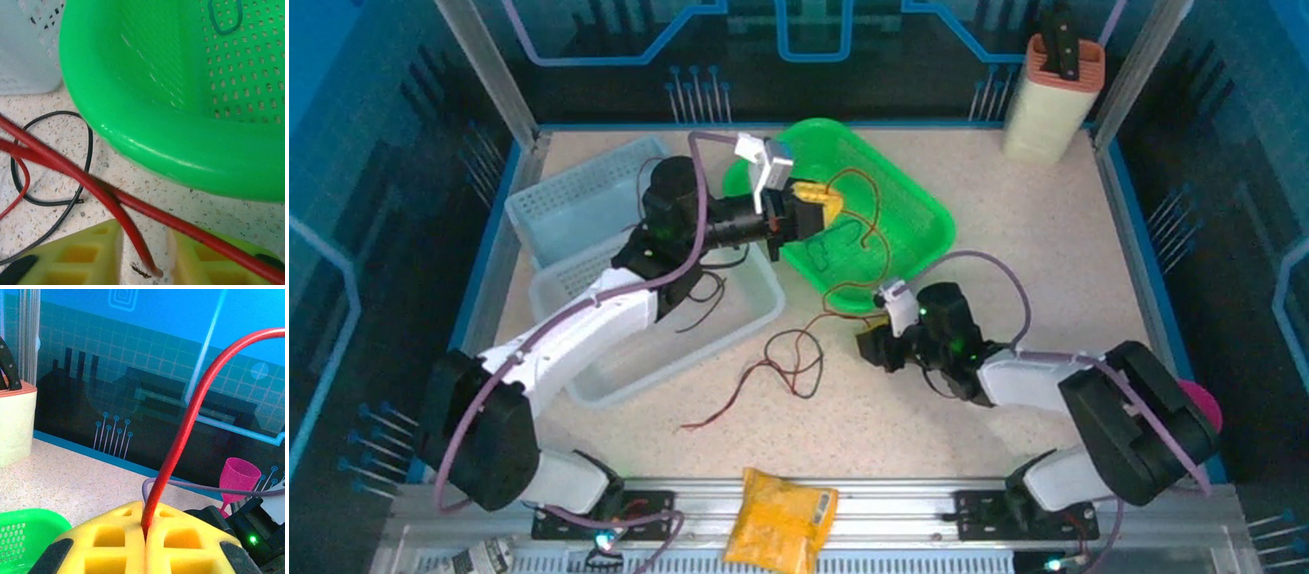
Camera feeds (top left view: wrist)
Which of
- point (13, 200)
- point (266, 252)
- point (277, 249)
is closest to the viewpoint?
point (266, 252)

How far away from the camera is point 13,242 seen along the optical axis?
0.161m

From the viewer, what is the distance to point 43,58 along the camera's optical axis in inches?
7.22

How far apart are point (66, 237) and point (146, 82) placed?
0.065 m

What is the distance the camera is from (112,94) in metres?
0.061

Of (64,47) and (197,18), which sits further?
(197,18)

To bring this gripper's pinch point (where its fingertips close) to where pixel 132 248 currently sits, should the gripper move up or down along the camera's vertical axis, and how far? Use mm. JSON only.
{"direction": "down", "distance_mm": 26}

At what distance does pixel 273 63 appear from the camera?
15.4 centimetres

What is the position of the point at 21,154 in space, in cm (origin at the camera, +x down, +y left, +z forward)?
(0.4, 3.5, 6.6)

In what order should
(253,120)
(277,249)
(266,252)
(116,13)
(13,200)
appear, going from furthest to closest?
(13,200) → (253,120) → (277,249) → (116,13) → (266,252)

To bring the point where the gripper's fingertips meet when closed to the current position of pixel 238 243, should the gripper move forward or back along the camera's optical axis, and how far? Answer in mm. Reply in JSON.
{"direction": "back", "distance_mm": 22}

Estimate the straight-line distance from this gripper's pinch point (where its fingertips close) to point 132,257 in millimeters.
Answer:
50

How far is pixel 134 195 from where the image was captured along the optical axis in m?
0.148

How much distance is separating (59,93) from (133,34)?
0.139 meters

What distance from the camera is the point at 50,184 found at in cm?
17.3

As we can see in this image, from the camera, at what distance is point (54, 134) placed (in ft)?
0.640

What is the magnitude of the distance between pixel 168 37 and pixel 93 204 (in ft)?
0.390

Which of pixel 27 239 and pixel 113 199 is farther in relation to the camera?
pixel 27 239

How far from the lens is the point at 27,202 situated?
0.566 feet

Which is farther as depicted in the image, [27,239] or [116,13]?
[27,239]

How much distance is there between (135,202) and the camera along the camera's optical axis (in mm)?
67

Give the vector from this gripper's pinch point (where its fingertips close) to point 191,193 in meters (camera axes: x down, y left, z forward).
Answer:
(-0.005, -0.028, 0.045)

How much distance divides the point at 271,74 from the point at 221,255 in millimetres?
126

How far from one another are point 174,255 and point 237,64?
138 mm

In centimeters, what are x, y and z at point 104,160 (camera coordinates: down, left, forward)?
(1.3, 2.8, 16.8)

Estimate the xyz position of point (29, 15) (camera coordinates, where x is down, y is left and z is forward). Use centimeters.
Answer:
(-8.6, 7.6, 15.5)

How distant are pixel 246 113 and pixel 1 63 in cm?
16.9
